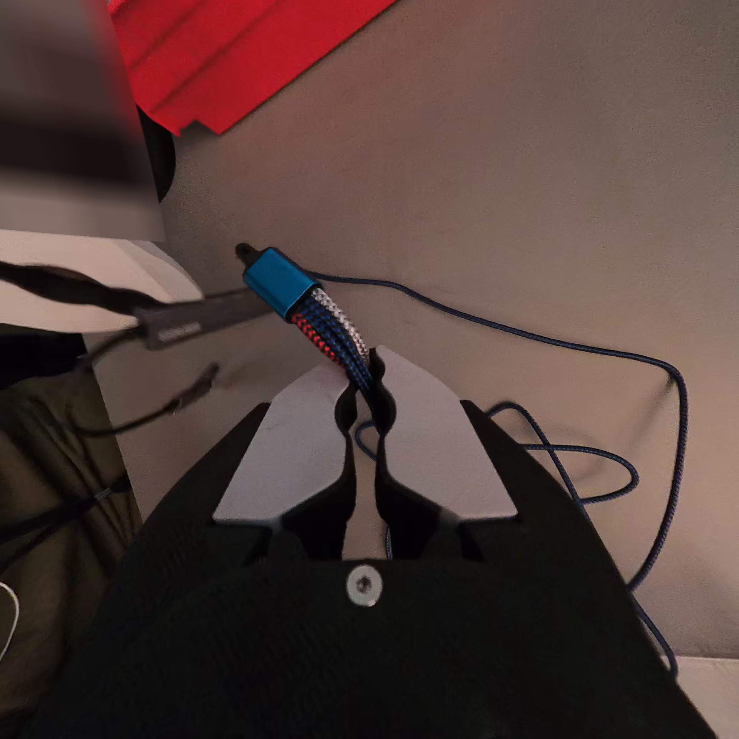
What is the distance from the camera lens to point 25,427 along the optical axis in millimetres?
333

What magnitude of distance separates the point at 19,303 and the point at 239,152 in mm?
201

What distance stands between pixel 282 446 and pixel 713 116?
27.9cm

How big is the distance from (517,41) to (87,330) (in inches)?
11.79

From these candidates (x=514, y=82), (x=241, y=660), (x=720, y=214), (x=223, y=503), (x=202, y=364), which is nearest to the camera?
(x=241, y=660)

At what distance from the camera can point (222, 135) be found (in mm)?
260

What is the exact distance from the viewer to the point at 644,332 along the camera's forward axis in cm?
18.7

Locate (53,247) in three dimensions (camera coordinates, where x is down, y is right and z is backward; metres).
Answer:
(-0.046, -0.120, -0.118)

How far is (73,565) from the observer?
1.059 feet

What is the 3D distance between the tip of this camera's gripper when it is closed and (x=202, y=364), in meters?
0.21

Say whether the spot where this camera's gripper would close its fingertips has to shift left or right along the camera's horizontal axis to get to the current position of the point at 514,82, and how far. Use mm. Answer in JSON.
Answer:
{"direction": "right", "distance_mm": 93}

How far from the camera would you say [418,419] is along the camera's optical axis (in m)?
0.09

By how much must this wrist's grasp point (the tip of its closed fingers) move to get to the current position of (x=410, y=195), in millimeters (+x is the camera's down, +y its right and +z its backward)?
(-116, 30, -75)

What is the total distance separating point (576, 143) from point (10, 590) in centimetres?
56.9

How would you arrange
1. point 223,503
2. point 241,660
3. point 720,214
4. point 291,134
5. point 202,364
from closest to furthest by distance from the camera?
point 241,660, point 223,503, point 720,214, point 291,134, point 202,364

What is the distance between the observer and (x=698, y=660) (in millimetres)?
187

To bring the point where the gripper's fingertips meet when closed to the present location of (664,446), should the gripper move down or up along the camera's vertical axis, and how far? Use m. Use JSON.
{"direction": "down", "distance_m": 0.054}

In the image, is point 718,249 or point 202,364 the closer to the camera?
point 718,249

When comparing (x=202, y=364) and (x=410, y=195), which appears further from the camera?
(x=202, y=364)

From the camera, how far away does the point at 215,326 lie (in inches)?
7.37

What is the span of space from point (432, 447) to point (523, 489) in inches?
0.87

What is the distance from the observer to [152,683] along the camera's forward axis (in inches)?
1.60

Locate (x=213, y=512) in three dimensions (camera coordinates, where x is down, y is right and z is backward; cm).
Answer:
(3.0, -3.3, -6.5)

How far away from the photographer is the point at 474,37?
20.1 centimetres

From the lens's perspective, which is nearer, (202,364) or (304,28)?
(304,28)

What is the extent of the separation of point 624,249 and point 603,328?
48mm

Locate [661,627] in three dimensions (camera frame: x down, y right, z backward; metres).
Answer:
(0.163, 0.184, -0.196)
